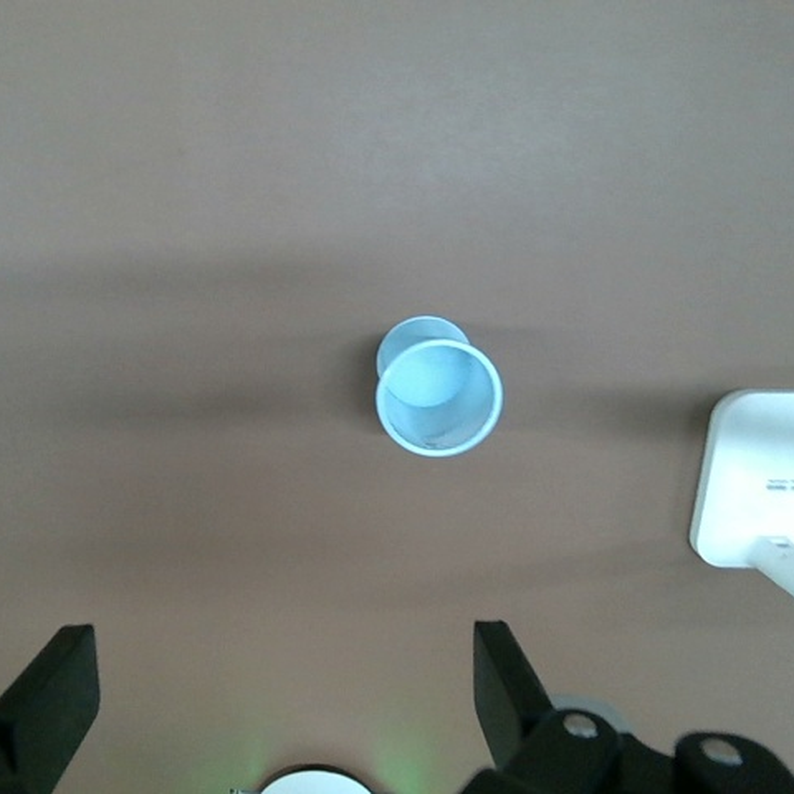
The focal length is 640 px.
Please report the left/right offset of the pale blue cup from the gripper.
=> Right 111 mm.
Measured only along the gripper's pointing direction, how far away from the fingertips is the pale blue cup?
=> About 392 mm.
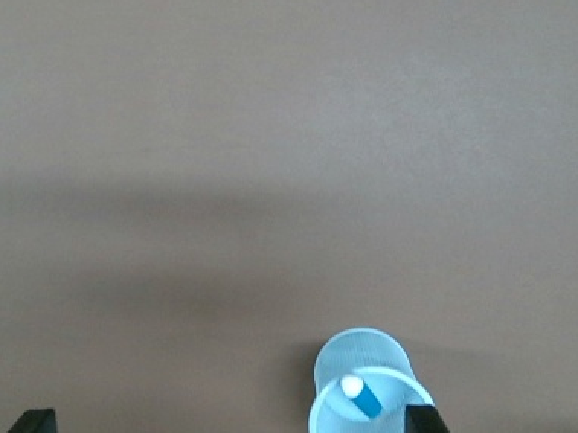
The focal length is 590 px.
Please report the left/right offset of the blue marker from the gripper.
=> Right 69 mm.
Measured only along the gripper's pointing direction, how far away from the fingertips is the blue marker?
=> About 214 mm.
